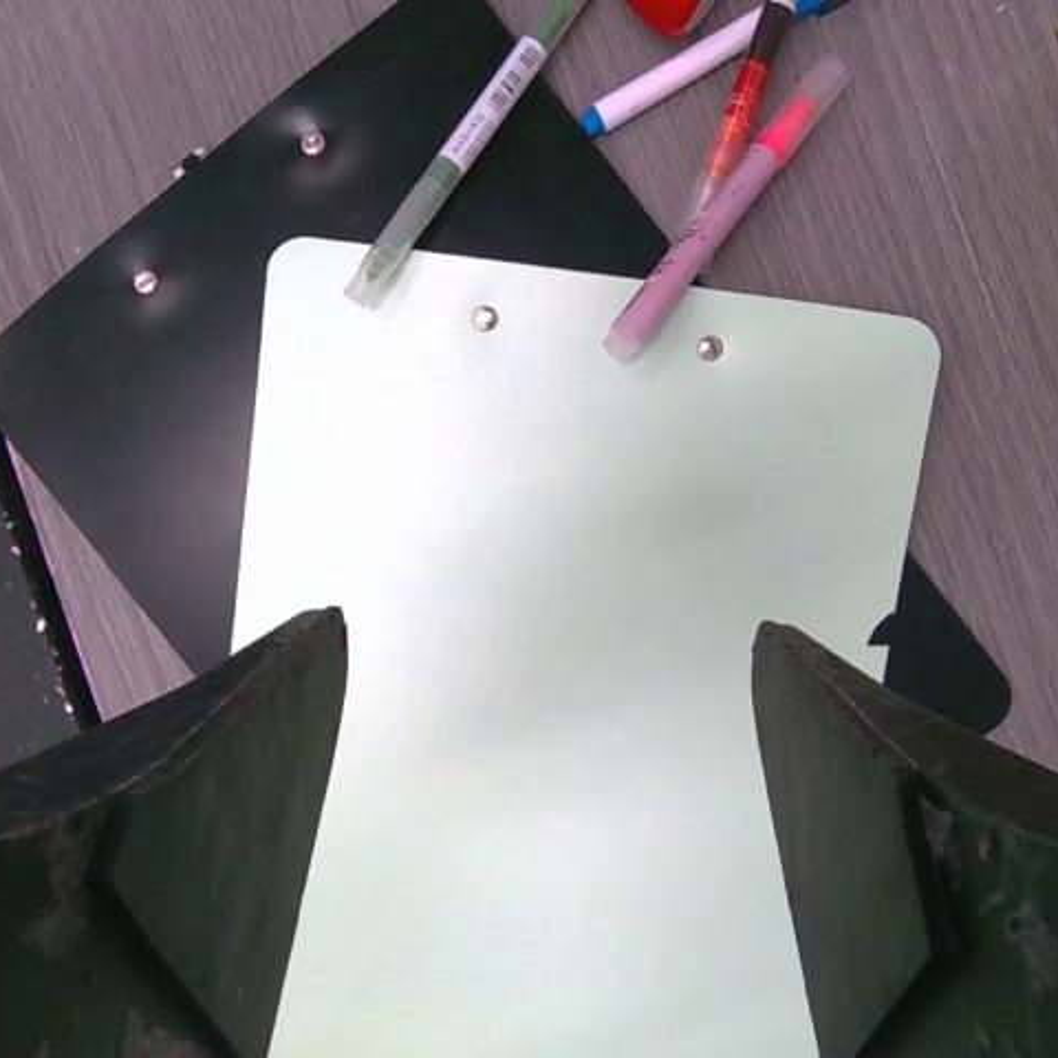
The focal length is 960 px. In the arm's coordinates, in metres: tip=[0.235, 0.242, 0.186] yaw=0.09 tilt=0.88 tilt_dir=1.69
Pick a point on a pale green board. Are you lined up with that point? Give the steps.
Pale green board: pixel (558, 508)
Where the gripper would land if it went straight down: (570, 579)
Gap right in the picture ~ -0.004 m
Gap up in the picture ~ 0.023 m
Picture right, in the arm's axes = (cos(yaw), sin(yaw)) = (cos(0.09), sin(0.09)) = (0.996, 0.090)
Picture up, in the arm's axes = (-sin(yaw), cos(yaw)) = (-0.090, 0.996)
Move = gap right * picture right + gap up * picture up = -0.004 * (0.996, 0.090) + 0.023 * (-0.090, 0.996) = (-0.006, 0.023) m
New position = tip + move = (0.235, 0.242) + (-0.006, 0.023) = (0.229, 0.265) m
Distance to move = sqrt((-0.006)**2 + 0.023**2) = 0.024 m
Lined up (within 0.02 m)? 0.024 >= 0.02, so no
